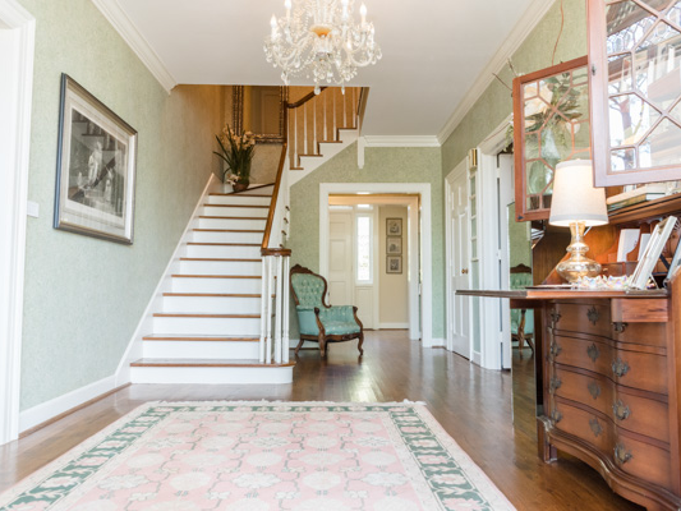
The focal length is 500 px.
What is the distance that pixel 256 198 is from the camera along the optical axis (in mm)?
6849

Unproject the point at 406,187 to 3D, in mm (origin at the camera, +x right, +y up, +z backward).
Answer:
(890, 914, -6644)

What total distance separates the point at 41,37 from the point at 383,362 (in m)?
3.95

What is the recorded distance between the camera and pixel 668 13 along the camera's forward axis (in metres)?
1.67

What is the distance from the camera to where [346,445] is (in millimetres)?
2365

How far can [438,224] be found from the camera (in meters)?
6.59

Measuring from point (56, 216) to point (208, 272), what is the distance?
2580 mm

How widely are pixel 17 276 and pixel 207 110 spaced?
15.3 ft

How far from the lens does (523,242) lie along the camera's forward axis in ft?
15.3

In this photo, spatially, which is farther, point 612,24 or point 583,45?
point 583,45

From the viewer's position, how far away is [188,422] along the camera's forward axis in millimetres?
2792

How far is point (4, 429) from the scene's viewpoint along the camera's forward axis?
96.4 inches

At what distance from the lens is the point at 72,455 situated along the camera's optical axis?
2242mm

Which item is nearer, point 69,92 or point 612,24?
point 612,24

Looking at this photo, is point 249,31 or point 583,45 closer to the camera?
point 583,45

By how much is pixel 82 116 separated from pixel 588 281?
3054 mm

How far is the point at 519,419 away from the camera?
2719 mm

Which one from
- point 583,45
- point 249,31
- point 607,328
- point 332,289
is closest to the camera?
point 607,328

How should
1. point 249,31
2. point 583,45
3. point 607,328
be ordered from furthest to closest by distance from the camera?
point 249,31, point 583,45, point 607,328

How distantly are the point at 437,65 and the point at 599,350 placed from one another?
331cm

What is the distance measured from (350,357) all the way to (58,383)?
10.6 ft

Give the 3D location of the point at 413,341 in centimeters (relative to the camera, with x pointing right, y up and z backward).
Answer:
(106, -125, -722)

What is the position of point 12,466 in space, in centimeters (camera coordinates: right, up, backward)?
(-139, -89, -212)
